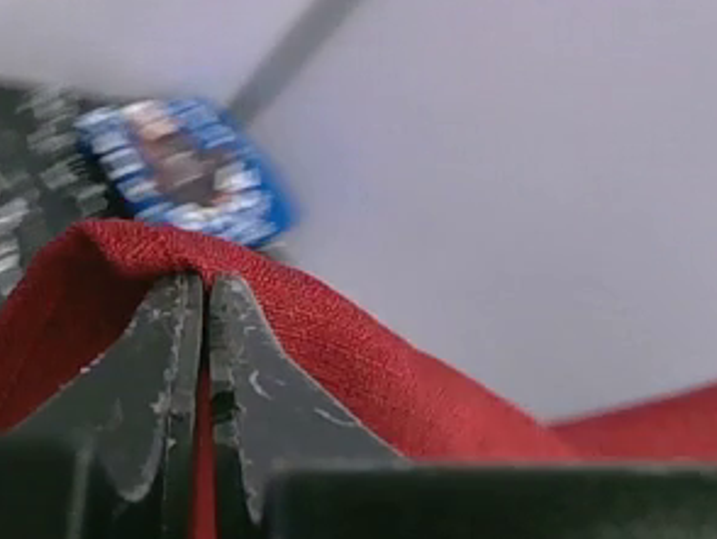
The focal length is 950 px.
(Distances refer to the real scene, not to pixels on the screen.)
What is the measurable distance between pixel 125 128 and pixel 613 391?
0.560 m

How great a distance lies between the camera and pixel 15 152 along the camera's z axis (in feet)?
3.054

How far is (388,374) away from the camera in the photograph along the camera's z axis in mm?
170

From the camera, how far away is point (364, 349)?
16.7cm

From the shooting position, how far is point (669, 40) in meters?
0.898

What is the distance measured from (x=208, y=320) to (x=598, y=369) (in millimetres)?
874

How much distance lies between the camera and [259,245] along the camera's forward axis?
1.095 metres

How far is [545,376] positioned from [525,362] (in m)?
0.024

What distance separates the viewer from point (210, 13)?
1.064 metres

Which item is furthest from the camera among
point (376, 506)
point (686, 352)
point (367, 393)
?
point (686, 352)

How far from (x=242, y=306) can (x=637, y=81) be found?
856 millimetres

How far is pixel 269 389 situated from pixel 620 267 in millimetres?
878

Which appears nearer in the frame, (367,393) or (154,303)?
(154,303)

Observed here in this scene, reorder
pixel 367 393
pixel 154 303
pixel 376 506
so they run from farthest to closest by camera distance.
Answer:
pixel 367 393
pixel 154 303
pixel 376 506

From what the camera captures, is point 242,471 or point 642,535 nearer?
point 642,535

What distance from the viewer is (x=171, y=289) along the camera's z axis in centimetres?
13.2

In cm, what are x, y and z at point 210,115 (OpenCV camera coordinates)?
(-17.9, -18.6, 112.9)

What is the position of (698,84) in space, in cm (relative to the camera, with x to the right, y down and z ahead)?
(30.2, -16.8, 88.5)

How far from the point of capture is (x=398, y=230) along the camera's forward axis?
1073 mm

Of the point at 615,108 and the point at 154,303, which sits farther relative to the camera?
the point at 615,108

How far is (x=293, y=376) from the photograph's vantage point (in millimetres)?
102

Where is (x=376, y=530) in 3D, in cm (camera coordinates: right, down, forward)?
(0.1, 0.9, 3.4)

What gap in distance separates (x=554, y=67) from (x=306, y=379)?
90.8 centimetres
